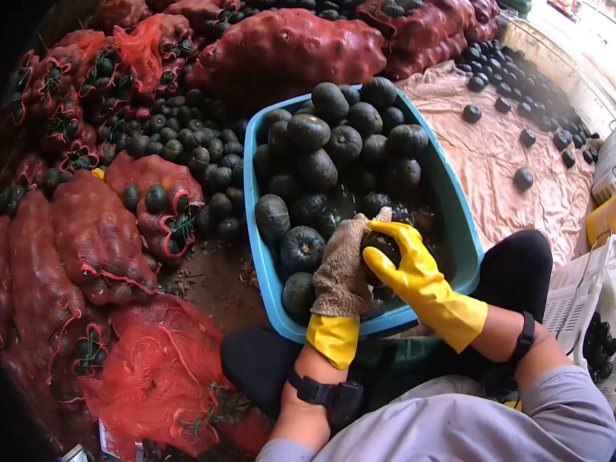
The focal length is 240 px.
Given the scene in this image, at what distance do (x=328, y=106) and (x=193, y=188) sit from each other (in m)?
0.576

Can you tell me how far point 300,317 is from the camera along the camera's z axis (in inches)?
17.59

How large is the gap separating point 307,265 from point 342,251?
15.0 centimetres

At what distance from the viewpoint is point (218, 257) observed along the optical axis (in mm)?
832

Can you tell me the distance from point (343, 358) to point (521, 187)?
3.096 ft

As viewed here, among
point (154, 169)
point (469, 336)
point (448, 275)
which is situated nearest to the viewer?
point (469, 336)

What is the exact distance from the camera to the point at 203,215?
0.828 metres

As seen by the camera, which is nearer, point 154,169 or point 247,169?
point 247,169

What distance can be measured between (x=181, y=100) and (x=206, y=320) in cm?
103.6

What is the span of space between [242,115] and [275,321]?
96.2 centimetres

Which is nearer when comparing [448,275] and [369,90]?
[448,275]

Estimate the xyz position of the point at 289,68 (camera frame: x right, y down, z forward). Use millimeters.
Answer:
(-96, -661, 805)

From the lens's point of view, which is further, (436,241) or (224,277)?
(224,277)

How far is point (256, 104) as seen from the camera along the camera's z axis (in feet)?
3.173

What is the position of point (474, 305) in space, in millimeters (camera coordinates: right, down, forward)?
(230, 108, 261)

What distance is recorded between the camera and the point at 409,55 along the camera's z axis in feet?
2.713

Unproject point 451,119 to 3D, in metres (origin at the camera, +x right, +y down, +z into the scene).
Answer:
(0.617, -0.497, 0.820)

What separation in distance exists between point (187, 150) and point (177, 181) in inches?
6.01

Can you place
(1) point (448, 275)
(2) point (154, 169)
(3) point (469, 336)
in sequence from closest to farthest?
1. (3) point (469, 336)
2. (1) point (448, 275)
3. (2) point (154, 169)

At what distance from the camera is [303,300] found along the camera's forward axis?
44.1 cm

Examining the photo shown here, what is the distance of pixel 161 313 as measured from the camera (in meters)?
0.699

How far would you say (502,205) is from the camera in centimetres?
68.1

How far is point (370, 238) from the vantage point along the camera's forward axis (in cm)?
35.2
